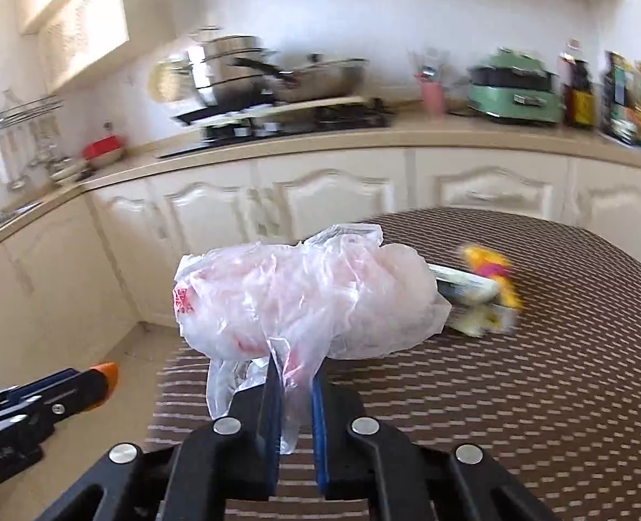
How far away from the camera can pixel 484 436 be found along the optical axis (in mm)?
174

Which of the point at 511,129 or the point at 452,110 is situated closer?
the point at 511,129

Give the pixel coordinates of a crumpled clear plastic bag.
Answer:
[310,301]

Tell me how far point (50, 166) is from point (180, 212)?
3.736 feet

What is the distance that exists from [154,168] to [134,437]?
94.5 cm

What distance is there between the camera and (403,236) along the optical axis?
43.3 centimetres

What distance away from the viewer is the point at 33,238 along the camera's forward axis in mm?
895

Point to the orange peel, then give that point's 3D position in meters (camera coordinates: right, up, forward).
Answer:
(107, 371), at (-0.119, -0.062, 0.154)

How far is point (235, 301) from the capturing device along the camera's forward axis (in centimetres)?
12.2

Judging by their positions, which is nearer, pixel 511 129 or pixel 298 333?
pixel 298 333

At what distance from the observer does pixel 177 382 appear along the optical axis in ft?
0.831

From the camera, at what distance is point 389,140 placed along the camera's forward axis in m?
0.735

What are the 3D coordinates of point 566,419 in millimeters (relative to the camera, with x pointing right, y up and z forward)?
(173, -105, 165)

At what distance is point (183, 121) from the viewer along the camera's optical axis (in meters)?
1.030

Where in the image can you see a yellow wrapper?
(504, 288)

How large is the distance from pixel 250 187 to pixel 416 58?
80.3cm

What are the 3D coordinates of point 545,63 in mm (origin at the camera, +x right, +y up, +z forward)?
(863, 749, 891)

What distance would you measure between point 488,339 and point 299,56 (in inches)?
51.60

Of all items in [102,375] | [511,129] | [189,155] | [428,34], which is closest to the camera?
[102,375]

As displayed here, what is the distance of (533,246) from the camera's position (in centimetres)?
36.7
